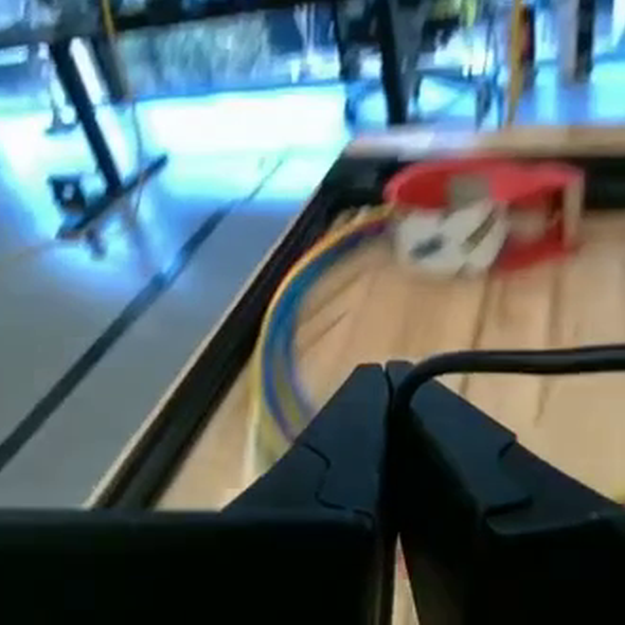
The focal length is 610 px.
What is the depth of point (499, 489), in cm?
6.1
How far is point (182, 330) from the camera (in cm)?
187.3
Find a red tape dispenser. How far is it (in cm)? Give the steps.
Pixel: (485, 209)
Endpoints: (394, 221), (581, 208)
Apparent span = sqrt((581 - 394)^2 + (221 - 208)^2) = 187 px
True span: about 12.7 cm
Distance from the camera = focal length * true span / apparent span = 610 * 12.7 / 187 = 41.4 cm
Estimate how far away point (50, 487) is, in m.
1.439
